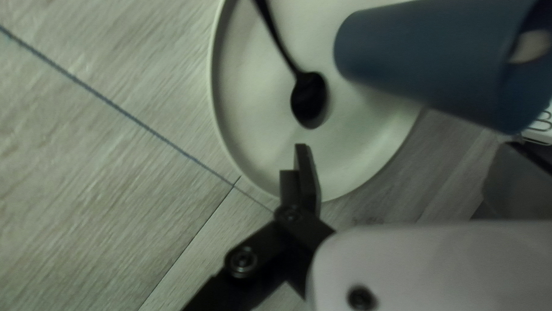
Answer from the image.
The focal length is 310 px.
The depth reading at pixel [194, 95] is 238 mm.
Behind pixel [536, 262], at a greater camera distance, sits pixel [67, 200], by 145 mm.
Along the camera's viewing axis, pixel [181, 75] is 228 mm out.
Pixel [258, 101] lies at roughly 264 mm from the camera.
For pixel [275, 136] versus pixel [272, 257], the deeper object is pixel [275, 136].
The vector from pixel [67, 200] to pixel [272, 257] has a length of 186 mm.
